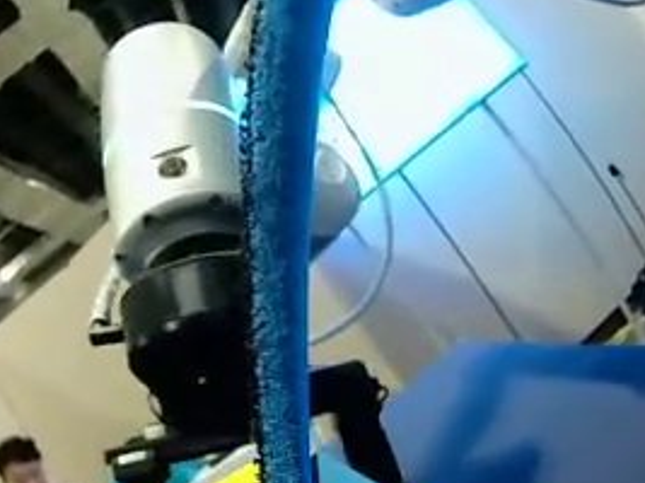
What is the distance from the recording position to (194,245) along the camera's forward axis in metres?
0.256

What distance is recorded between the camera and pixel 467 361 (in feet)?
2.785

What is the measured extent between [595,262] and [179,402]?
7.639 feet

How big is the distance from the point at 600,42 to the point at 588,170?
27.86 inches

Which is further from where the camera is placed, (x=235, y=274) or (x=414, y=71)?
(x=414, y=71)

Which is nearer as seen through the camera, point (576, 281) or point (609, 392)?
point (609, 392)

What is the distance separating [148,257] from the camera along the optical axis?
0.256 m

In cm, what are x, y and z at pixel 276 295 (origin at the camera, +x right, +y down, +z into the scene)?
(-0.5, 0.6, 5.9)

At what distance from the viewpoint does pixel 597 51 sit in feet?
7.219

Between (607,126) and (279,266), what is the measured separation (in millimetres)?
2595

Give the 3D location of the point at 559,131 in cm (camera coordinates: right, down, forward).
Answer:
(111.5, -52.1, 218.9)

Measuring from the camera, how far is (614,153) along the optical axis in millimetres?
2161

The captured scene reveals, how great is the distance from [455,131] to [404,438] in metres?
1.746

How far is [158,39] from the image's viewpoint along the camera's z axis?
13.15 inches

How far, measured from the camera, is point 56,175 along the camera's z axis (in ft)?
16.952

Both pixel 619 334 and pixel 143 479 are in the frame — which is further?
pixel 619 334

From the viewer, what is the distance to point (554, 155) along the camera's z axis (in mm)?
2179
